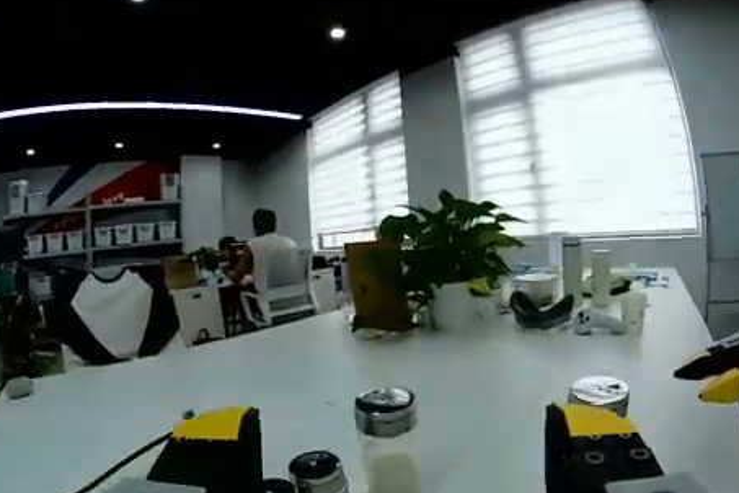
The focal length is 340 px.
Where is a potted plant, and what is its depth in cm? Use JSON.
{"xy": [454, 242], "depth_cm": 85.9}
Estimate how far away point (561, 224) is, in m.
2.184
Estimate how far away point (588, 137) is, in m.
1.969
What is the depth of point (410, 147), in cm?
299.0
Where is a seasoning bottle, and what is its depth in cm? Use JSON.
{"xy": [385, 410], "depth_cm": 25.6}
